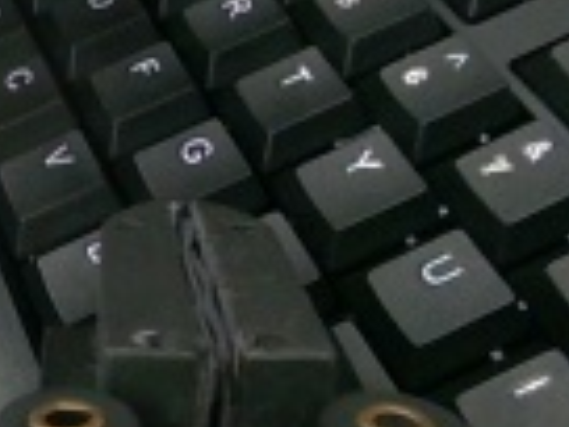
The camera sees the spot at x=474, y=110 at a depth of 13.7 cm.
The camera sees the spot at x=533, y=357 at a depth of 11.9 cm.
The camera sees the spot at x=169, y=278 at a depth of 8.6 cm.
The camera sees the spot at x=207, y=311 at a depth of 8.2 cm.
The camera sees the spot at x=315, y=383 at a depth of 7.5 cm.
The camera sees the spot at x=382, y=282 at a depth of 12.2 cm.
